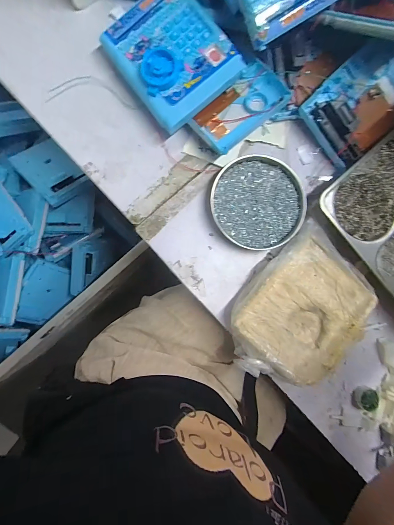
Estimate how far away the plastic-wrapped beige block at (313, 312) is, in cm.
38.6
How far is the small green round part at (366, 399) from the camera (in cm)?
40.4
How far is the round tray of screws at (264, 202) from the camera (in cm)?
39.5
